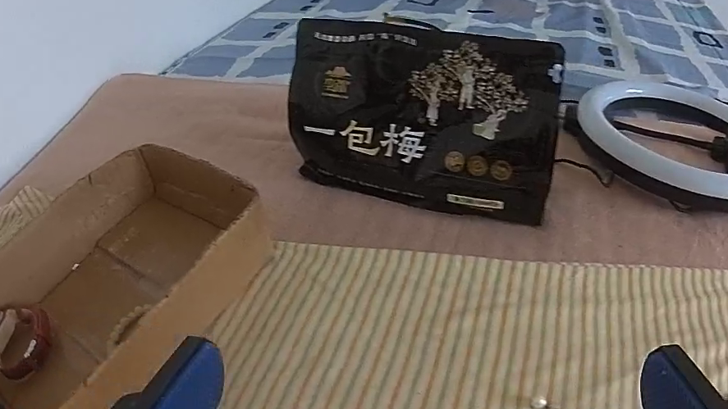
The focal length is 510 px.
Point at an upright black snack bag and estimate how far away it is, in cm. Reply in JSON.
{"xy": [424, 134], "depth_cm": 42.1}
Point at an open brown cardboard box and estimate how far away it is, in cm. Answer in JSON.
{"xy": [227, 237], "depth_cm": 32.2}
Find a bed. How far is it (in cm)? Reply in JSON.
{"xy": [643, 35], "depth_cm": 85.9}
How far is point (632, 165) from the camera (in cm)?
44.4
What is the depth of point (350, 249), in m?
0.394
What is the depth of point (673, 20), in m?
0.956
